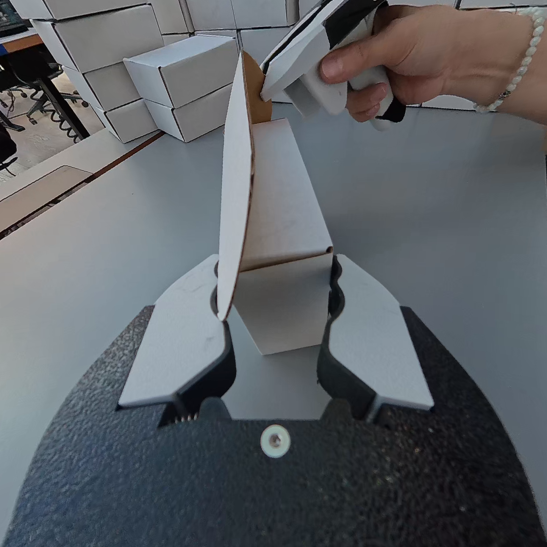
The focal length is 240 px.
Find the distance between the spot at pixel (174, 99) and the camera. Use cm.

38.4cm

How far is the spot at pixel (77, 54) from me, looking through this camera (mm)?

365mm

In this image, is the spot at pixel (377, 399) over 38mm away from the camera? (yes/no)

Yes

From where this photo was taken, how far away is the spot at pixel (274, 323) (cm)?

14.9cm

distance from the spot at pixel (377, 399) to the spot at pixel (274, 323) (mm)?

92mm

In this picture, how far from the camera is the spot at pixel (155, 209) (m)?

0.328m

